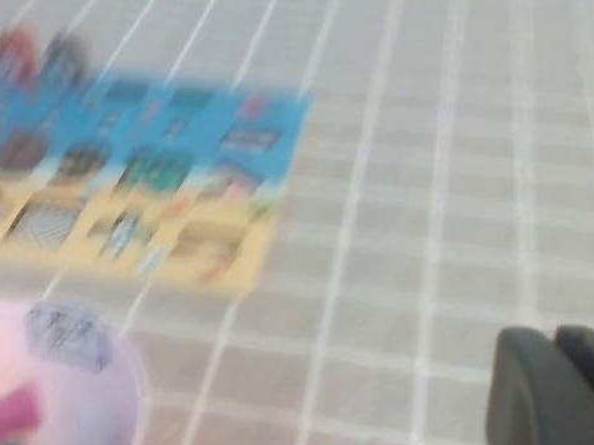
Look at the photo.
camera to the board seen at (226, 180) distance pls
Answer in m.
0.448m
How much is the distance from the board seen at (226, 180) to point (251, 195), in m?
0.021m
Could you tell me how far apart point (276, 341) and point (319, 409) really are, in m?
0.043m
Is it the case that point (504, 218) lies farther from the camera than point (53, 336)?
yes
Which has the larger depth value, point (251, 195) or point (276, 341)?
point (251, 195)
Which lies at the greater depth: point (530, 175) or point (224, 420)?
point (530, 175)
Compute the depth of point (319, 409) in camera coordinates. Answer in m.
0.340m
